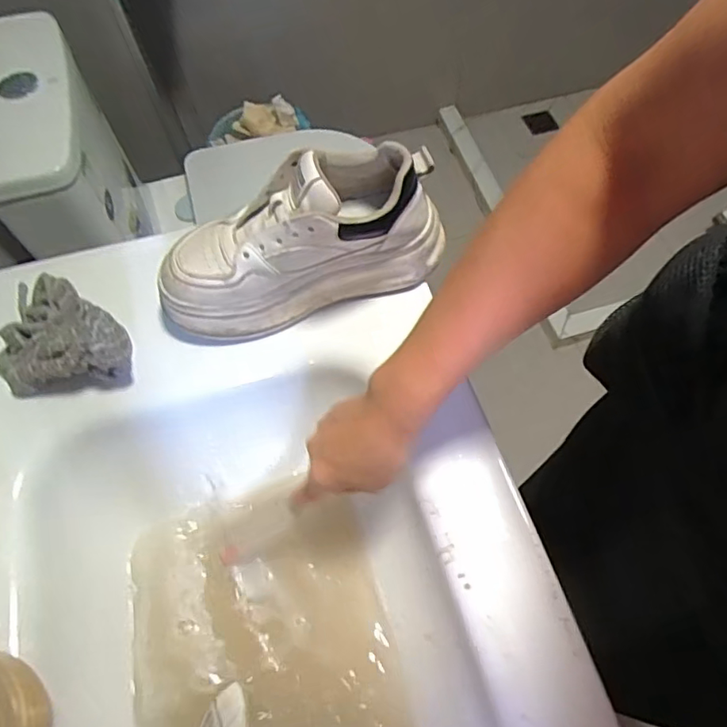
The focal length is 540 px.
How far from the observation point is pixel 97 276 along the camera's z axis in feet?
1.807

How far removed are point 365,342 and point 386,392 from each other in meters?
0.165

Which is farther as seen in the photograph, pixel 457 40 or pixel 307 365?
pixel 457 40

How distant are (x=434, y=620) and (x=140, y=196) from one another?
0.994 metres

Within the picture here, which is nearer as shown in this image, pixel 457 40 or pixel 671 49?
pixel 671 49

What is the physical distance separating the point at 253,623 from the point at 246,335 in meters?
0.259

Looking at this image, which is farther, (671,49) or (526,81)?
(526,81)

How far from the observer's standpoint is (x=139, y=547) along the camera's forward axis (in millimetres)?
510

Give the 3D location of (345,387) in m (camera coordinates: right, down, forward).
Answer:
(-0.017, 0.024, 0.528)

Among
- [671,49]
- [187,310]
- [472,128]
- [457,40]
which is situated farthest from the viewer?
[472,128]

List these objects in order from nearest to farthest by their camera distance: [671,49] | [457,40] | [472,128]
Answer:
1. [671,49]
2. [457,40]
3. [472,128]

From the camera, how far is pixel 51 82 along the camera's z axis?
77.7 cm

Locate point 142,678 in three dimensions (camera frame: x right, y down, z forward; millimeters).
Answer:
(-191, 272, 463)

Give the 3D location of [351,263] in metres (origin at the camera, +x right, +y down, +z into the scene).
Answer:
(-0.010, -0.087, 0.482)

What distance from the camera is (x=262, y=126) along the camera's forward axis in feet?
4.207

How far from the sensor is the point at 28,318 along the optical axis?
1.652 ft

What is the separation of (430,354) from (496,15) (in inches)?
58.17

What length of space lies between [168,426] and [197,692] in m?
0.231

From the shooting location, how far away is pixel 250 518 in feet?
1.701

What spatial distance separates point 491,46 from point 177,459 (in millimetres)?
1509

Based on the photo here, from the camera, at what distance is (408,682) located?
0.442m

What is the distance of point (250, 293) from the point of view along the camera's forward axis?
1.531 feet

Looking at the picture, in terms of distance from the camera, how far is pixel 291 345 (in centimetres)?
51.2
